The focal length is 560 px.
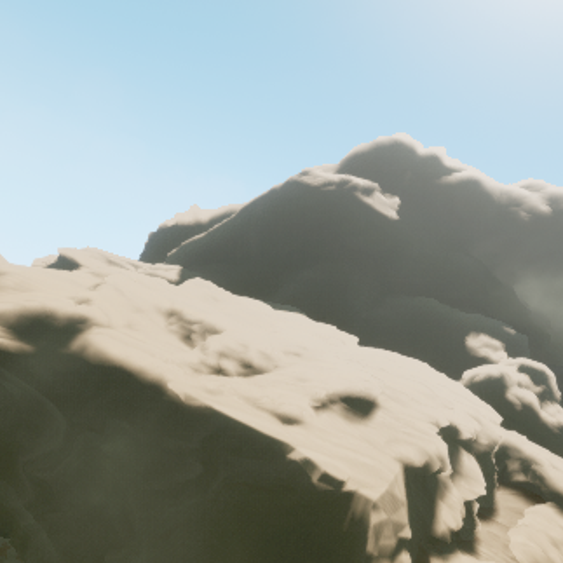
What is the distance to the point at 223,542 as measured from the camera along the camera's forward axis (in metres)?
17.1

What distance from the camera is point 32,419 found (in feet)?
77.3

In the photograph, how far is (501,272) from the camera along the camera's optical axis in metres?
61.6

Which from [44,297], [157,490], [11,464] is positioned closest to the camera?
[157,490]

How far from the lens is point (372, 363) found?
29023 millimetres

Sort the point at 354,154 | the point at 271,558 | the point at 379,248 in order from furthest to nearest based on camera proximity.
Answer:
1. the point at 354,154
2. the point at 379,248
3. the point at 271,558

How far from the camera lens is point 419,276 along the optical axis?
198ft

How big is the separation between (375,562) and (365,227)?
148 ft

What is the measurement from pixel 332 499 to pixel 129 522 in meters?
7.23

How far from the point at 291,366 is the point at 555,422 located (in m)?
22.5

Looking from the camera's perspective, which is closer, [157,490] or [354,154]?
[157,490]

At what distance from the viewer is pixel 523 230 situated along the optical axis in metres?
63.6

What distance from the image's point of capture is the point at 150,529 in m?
18.7

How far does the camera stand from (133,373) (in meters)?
22.3

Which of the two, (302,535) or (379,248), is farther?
(379,248)

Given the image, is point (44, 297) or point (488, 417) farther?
point (488, 417)

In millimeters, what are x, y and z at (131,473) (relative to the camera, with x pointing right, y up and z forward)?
(-5205, -6859, 20294)

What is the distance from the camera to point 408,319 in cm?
5227

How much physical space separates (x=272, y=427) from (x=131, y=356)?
656cm

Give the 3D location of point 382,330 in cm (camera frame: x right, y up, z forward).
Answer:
(952, -458, 5059)

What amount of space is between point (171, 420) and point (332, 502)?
6.82 metres

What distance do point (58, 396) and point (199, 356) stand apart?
5.51 metres

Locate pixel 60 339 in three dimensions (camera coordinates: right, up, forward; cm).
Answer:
(-879, -240, 2373)
